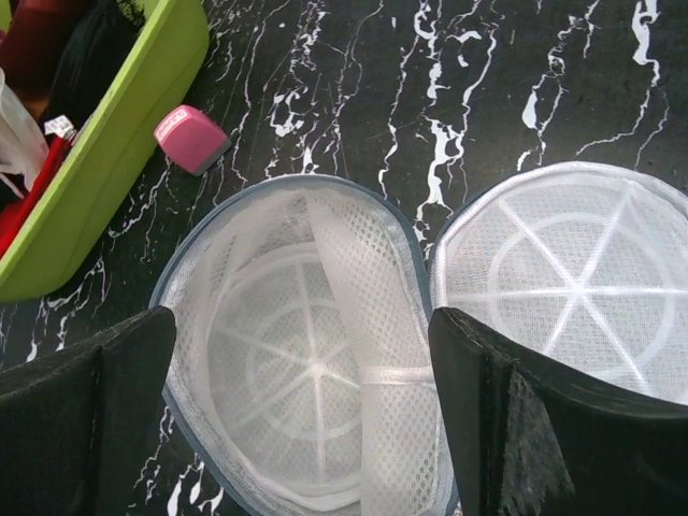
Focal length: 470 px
Locate the laundry bag at (298,289) first; is the small pink block at (194,142) on its left or right side in the image?
1) right 2) left
2) left
Would a 5 cm advance of the gripper leave its fingertips short of the spot where they're even with the laundry bag at (298,289)?
1) No 2) Yes
2) Yes
